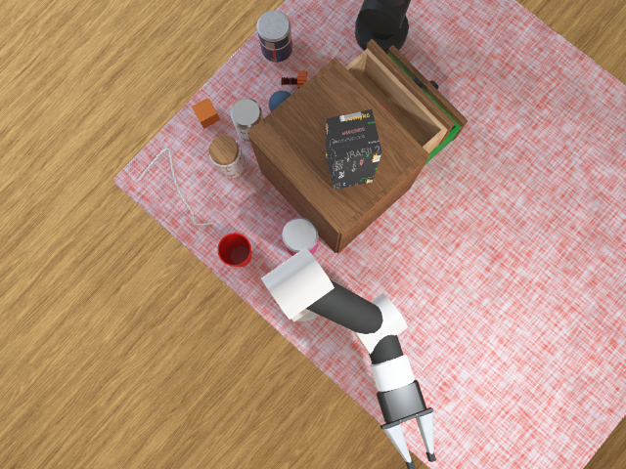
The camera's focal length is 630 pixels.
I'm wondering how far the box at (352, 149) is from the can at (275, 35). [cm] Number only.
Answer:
52
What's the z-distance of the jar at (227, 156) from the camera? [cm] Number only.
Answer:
131
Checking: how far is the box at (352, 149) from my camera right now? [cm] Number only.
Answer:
96
